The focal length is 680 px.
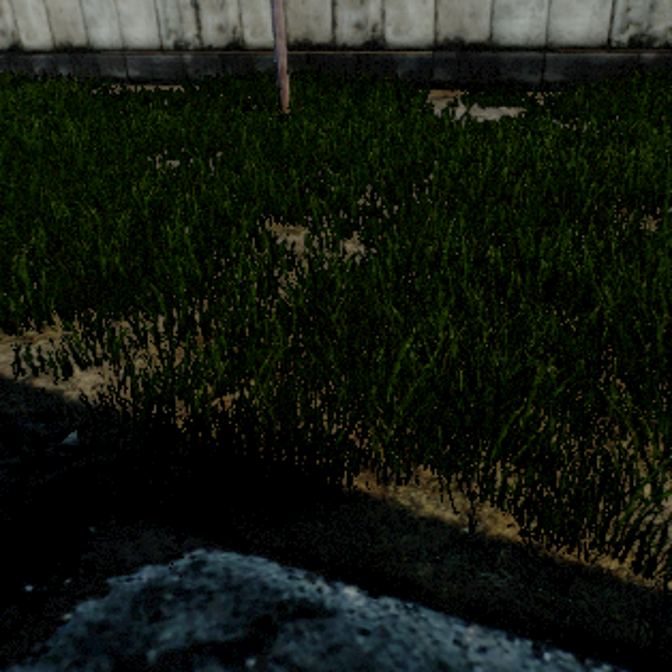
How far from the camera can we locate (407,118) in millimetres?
11625

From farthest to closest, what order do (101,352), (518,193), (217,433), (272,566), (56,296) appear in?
(518,193), (56,296), (101,352), (217,433), (272,566)

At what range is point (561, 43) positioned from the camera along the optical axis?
46.8ft

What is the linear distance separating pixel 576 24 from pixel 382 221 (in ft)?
31.0

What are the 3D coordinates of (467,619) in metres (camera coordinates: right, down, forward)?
(0.56, 1.20, 2.91)

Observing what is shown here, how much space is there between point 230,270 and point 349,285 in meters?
1.00

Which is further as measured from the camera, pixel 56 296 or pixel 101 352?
pixel 56 296

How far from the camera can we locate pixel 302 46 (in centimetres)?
1644

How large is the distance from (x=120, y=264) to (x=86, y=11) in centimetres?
1517

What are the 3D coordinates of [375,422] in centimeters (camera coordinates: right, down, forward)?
(24, 53, 423)

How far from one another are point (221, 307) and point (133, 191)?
11.1 ft

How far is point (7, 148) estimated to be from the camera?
10899mm

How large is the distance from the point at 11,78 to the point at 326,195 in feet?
45.5

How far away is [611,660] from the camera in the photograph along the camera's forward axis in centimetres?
291

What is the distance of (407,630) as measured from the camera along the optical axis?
2.84m

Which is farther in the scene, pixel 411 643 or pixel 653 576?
pixel 653 576

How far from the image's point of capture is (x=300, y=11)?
52.7ft

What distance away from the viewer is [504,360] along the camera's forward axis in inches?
172

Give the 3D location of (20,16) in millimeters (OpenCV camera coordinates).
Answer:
(-8884, -9002, 19185)

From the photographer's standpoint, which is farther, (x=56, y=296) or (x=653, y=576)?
(x=56, y=296)

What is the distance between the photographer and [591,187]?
23.1 ft

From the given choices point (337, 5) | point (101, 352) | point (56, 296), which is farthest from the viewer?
point (337, 5)

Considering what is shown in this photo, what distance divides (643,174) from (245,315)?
5.08 metres
